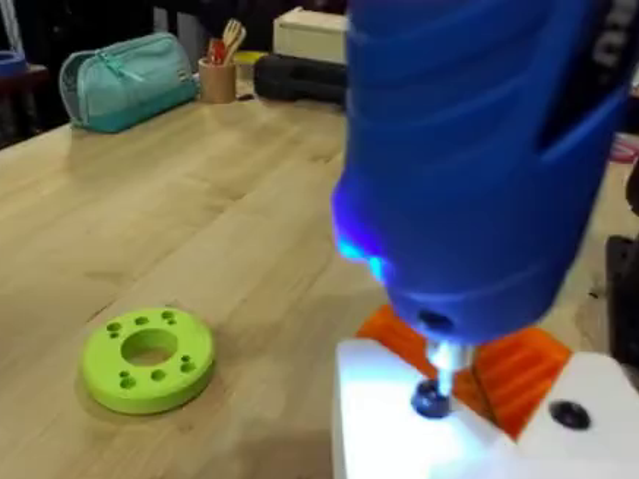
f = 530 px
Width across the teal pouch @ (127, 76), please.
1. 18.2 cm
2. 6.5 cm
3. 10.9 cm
3. 10.9 cm
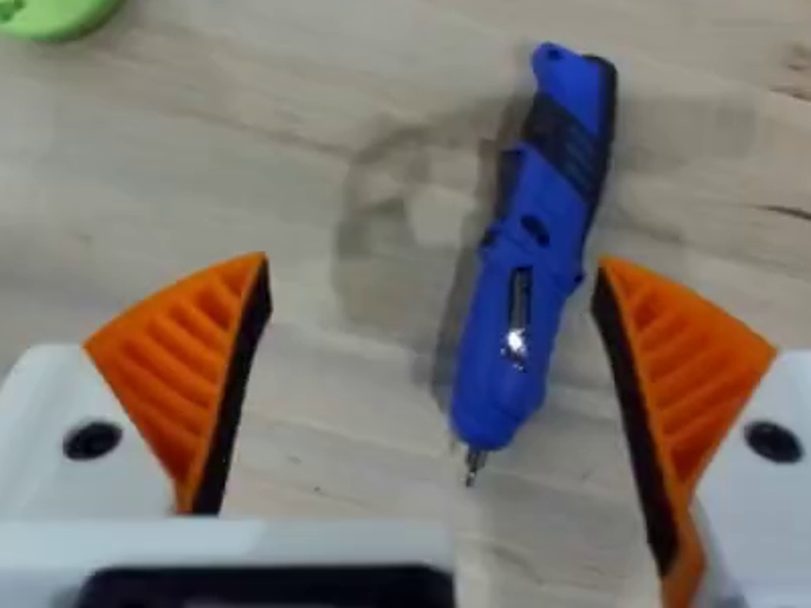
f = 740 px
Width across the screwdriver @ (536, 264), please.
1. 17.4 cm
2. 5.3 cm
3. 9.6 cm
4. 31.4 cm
2. 5.3 cm
